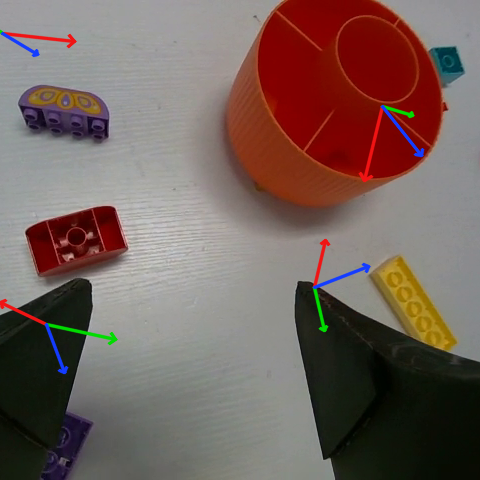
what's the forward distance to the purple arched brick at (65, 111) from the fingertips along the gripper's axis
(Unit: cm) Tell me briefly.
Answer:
16.9 cm forward.
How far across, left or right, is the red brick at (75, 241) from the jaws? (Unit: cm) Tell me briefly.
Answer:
Close to 8.4 cm to the left.
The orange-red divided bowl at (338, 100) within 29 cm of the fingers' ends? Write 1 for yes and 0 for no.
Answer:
1
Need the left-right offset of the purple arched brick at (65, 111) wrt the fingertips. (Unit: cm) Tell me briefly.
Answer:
9.7 cm to the left.
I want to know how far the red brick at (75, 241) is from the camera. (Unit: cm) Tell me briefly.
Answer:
It's roughly 26.6 cm from the lens.
